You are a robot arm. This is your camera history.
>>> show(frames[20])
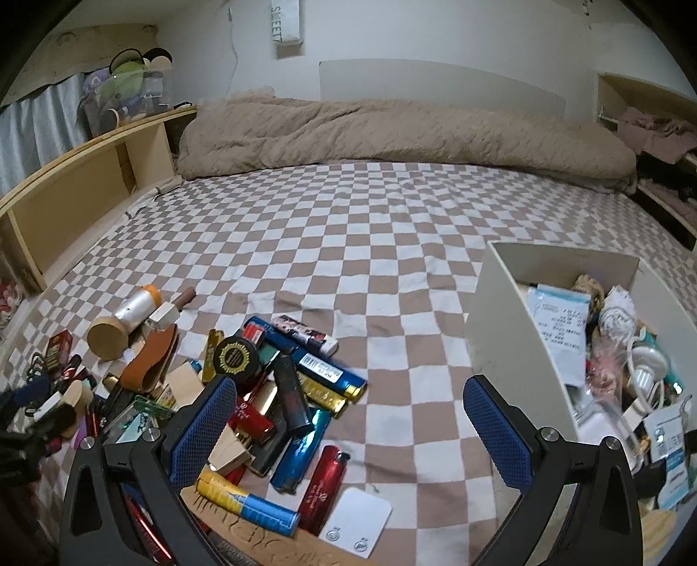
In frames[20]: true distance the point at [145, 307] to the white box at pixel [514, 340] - 17.1 in.
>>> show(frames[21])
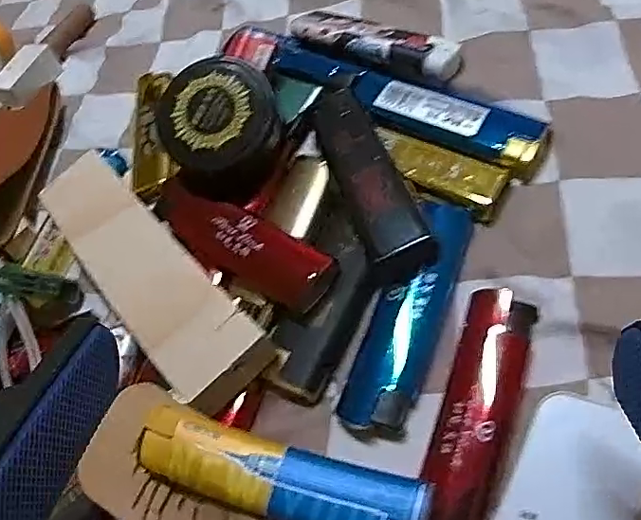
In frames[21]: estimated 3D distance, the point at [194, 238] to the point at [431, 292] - 3.3 in.
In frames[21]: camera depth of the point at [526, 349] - 6.5 in.
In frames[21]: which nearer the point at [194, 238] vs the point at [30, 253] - The point at [194, 238].
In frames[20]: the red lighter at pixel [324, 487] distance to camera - 6.4 in.
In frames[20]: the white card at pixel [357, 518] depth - 5.7 in.
